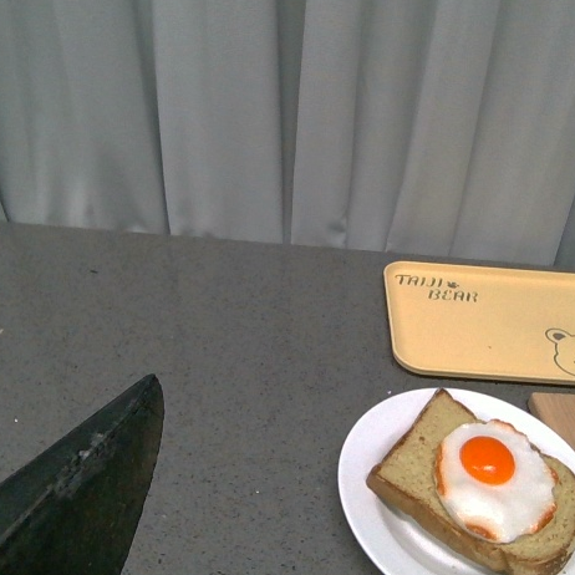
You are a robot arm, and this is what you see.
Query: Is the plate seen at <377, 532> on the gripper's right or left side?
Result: right
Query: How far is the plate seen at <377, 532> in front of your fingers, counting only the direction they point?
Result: ~138 millimeters
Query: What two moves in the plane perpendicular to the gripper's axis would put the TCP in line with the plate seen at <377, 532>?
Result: right by 29 millimeters, down by 241 millimeters
